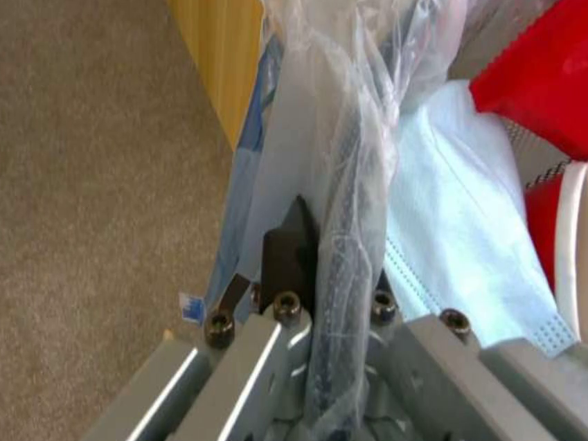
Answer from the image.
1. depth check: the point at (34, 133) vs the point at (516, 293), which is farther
point at (34, 133)
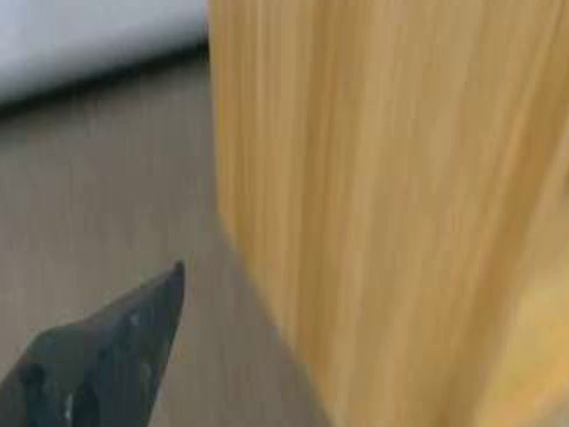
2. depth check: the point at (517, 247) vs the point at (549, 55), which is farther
point at (517, 247)
